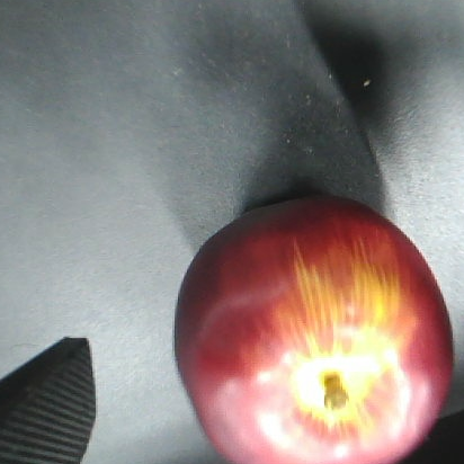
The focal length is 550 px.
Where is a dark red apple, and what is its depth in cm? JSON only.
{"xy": [315, 340], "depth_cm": 12.1}
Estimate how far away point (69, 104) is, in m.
0.17
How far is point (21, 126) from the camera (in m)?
0.17
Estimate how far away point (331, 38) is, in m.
0.16
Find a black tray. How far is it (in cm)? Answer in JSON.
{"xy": [105, 154], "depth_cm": 17.6}
